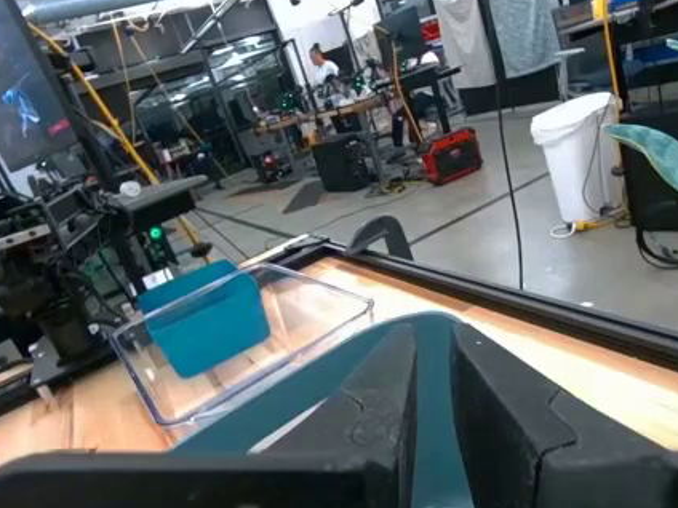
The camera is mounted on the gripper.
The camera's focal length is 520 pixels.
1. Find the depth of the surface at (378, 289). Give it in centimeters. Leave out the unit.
63.3
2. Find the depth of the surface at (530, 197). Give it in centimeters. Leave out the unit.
324.0
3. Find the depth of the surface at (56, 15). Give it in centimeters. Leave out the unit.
467.2
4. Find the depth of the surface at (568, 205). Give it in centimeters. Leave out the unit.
260.8
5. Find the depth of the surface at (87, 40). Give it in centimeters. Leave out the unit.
503.9
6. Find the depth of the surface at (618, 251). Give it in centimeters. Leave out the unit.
218.4
